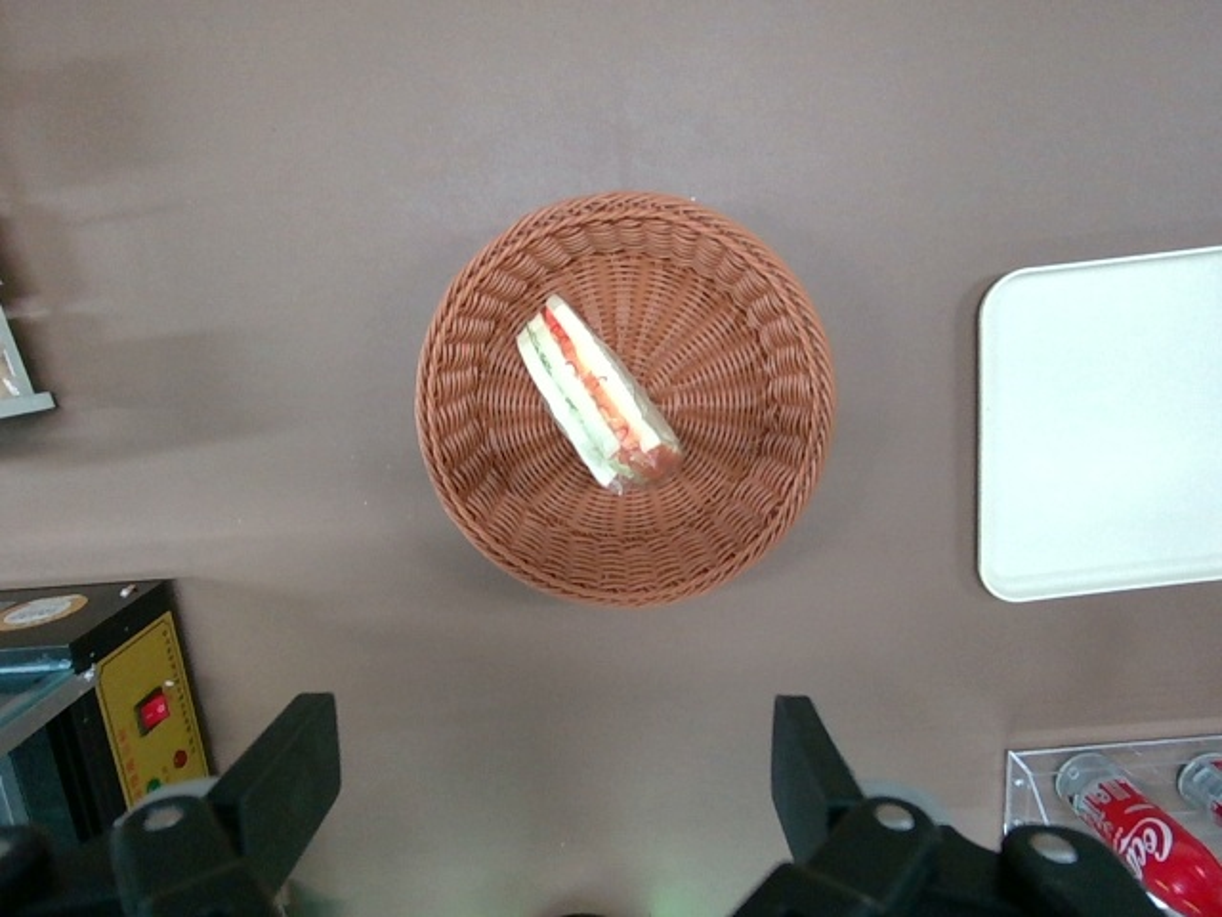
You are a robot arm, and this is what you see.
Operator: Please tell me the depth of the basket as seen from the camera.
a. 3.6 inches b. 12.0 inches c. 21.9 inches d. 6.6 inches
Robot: c
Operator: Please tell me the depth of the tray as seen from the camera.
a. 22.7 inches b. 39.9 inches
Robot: a
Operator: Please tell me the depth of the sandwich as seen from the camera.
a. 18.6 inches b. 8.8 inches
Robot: a
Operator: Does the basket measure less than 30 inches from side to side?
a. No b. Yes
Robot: b
